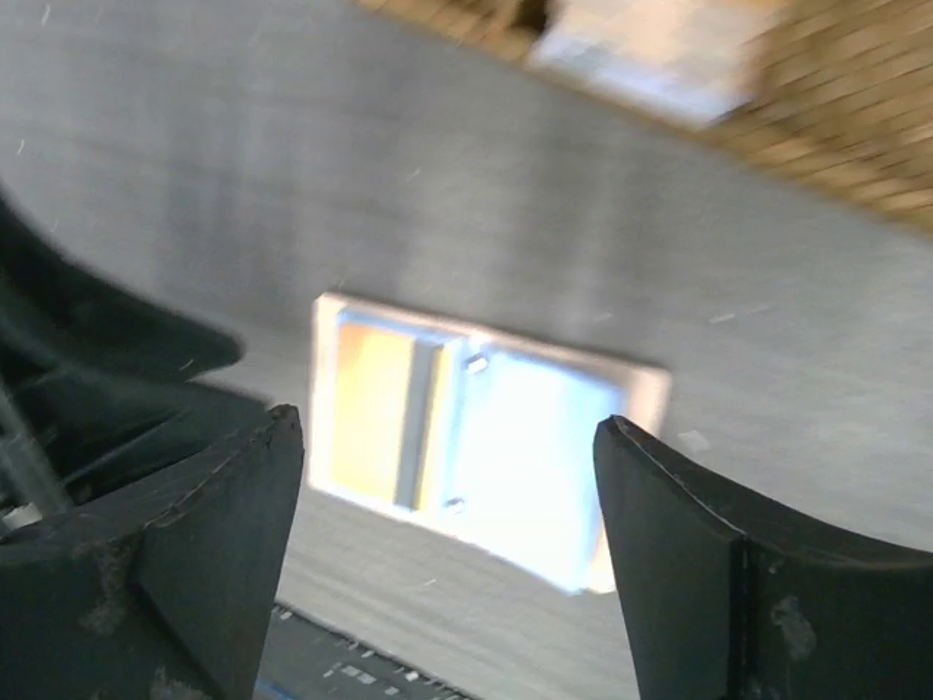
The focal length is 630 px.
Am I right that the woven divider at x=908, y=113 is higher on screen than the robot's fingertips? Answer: yes
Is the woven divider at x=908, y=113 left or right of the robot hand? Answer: right
